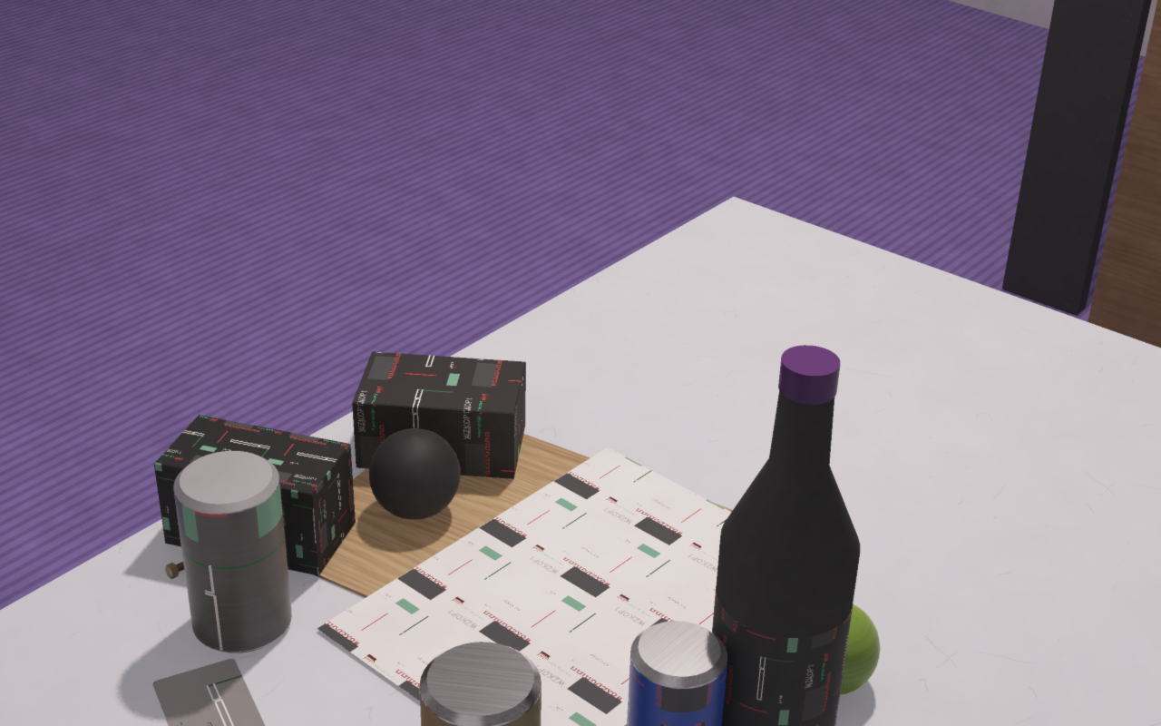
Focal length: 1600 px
1. In this picture, how far from the camera is the box at pixel <444, 407> (cm)?
Judging by eye, the box at pixel <444, 407> is 120.0 centimeters from the camera.
2. Judging by depth only, is the can at pixel <234, 551> nearer to the viewer than the surface at <641, 478>?
Yes.
3. Do you think the surface at <1062, 604> or the bottle at pixel <789, 564> is closer to the camera?
Between the surface at <1062, 604> and the bottle at pixel <789, 564>, the one that comes first in depth is the bottle at pixel <789, 564>.
4. Report the depth value at the surface at <518, 338>. Answer in cm.
Along the camera's viewing axis, the surface at <518, 338> is 141.4 centimeters out.
5. Please give distance of the box at pixel <444, 407> from the surface at <106, 586>. Answer in cm.
Taking depth into account, the box at pixel <444, 407> and the surface at <106, 586> are 27.2 centimeters apart.
